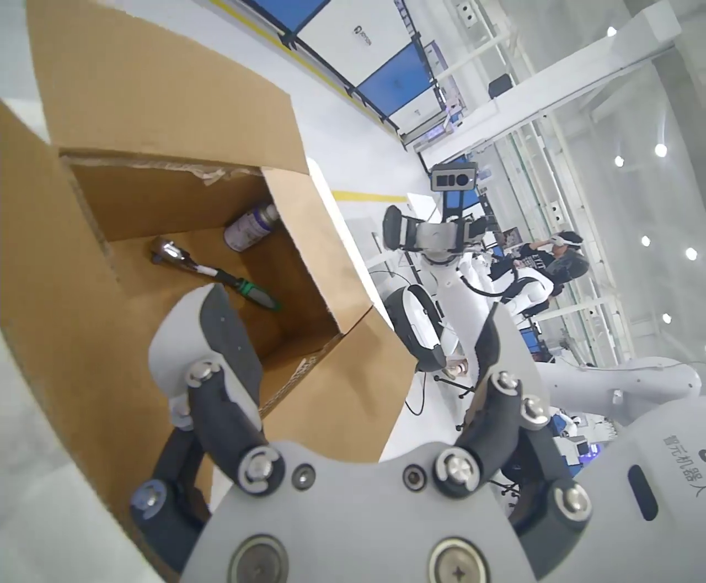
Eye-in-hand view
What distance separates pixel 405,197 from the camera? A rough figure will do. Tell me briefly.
In camera coordinates, pixel 405,197 has a depth of 14 feet.
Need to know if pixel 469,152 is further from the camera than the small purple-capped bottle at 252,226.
Yes
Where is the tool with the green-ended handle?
It is lying inside the cardboard box, near a small bottle or can.
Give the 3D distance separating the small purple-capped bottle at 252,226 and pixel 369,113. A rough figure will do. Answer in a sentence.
The direct distance between the small purple-capped bottle at 252,226 and pixel 369,113 works out to 15 feet.
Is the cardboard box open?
Yes, the cardboard box is open.
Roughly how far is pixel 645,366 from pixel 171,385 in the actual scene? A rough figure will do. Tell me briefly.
The estimated distance from pixel 171,385 to pixel 645,366 is 2 feet.
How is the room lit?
Brightly, with ceiling lights.
